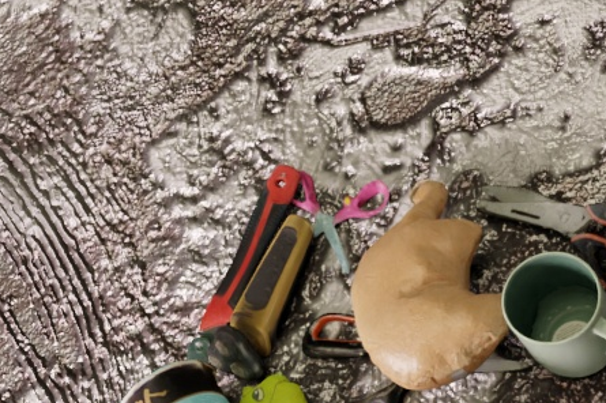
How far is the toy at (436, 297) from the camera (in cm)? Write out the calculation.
Endpoints: (429, 179), (429, 389)
True size ~ 19.0 cm
Apparent size = 389 - 179 = 210 px
Focal length ~ 1250 px
Depth = focal length * true size / apparent size = 1250 * 19.0 / 210 = 113.1 cm
